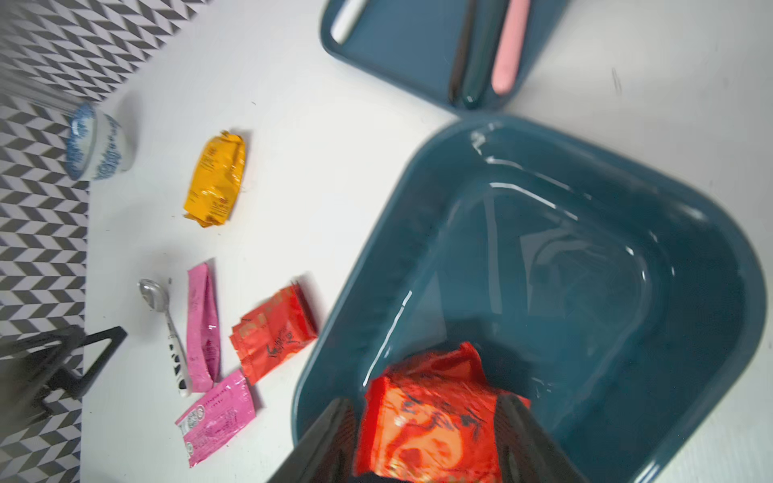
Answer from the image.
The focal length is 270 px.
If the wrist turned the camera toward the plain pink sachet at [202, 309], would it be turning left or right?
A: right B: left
B
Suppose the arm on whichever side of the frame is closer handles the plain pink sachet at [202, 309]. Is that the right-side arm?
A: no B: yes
A
